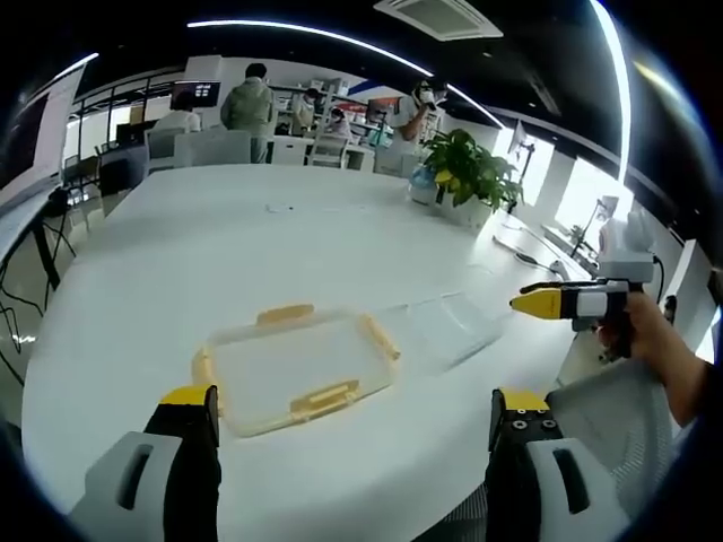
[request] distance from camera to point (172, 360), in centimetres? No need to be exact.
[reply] 17 centimetres.
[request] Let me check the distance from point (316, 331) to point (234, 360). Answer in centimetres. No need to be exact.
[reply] 10 centimetres.
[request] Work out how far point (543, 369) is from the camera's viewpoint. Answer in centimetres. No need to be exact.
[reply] 28 centimetres.
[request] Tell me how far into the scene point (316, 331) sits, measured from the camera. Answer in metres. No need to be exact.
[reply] 0.26 metres.
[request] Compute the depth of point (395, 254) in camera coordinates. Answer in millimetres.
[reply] 462 millimetres.
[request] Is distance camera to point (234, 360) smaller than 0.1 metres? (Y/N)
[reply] N.
